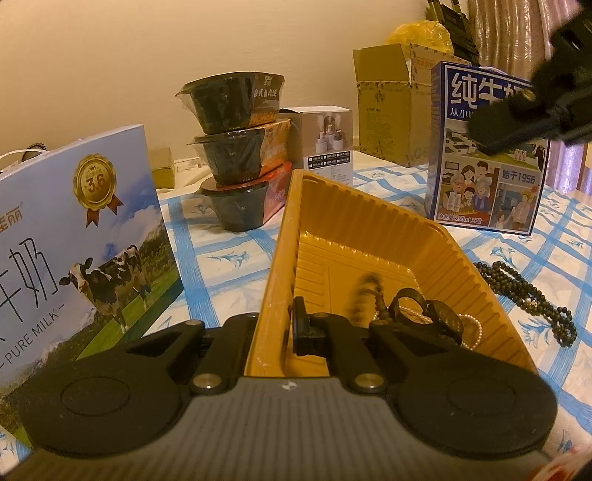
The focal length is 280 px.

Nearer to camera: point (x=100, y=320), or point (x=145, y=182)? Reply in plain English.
Of the two, point (x=100, y=320) and point (x=145, y=182), the one nearest the camera is point (x=100, y=320).
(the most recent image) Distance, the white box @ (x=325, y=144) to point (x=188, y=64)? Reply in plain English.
A string stretched from the white box @ (x=325, y=144) to point (x=188, y=64) would measure 27.8 inches.
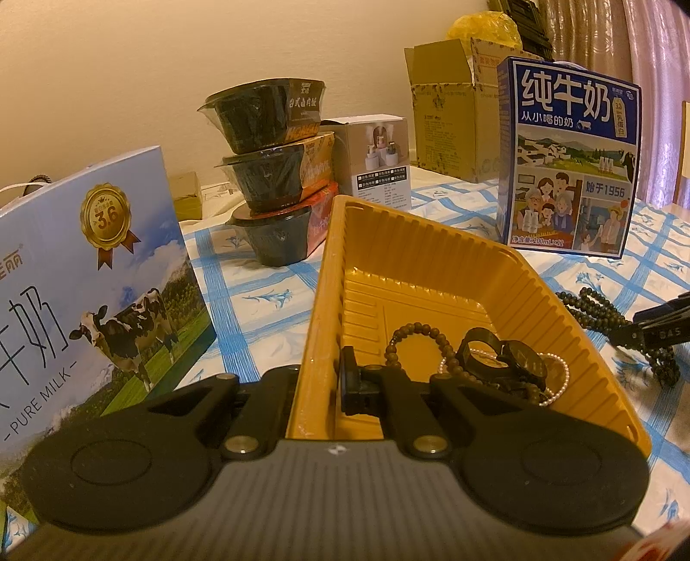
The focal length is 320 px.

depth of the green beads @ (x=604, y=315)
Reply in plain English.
The green beads @ (x=604, y=315) appear at a camera distance of 10.1 inches.
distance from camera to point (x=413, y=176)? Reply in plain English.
Along the camera's viewing axis, point (x=413, y=176) is 34.5 inches out.
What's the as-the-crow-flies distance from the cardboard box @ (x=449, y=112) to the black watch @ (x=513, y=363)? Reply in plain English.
The direct distance between the cardboard box @ (x=449, y=112) and the black watch @ (x=513, y=363) works out to 30.5 inches.
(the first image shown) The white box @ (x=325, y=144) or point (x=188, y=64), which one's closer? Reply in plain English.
Depth-wise, of point (x=188, y=64) and the white box @ (x=325, y=144), the nearer is the white box @ (x=325, y=144).
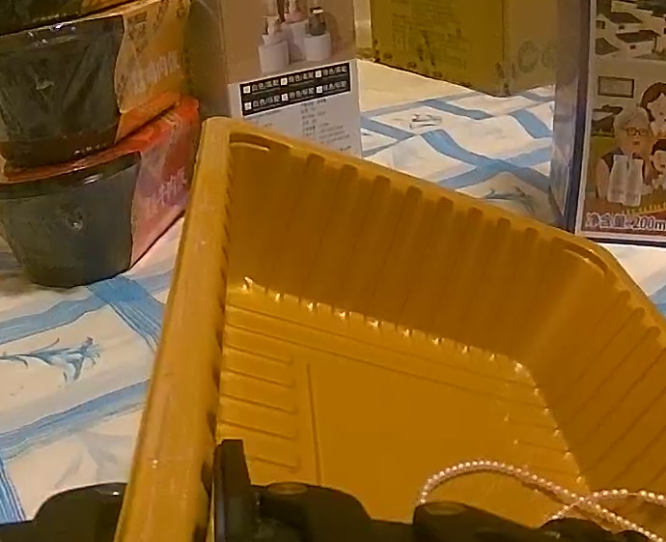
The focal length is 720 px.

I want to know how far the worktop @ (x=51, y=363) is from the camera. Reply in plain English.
The camera sees the worktop @ (x=51, y=363) at a depth of 13.9 inches.
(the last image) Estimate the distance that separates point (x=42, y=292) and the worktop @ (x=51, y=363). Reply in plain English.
Measured in 3D, the distance from point (x=42, y=292) to the worktop @ (x=51, y=363) is 3.5 inches.
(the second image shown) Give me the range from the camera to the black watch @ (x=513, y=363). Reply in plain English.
The depth of the black watch @ (x=513, y=363) is 7.7 inches.
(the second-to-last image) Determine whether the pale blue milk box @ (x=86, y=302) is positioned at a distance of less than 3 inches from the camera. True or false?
false
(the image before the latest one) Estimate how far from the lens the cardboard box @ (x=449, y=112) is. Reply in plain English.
The camera depth at the cardboard box @ (x=449, y=112) is 29.8 inches.
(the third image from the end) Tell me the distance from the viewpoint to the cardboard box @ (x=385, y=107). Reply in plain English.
Relative to the camera, the cardboard box @ (x=385, y=107) sits at a depth of 31.1 inches.
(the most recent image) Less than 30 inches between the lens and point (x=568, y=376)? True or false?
true
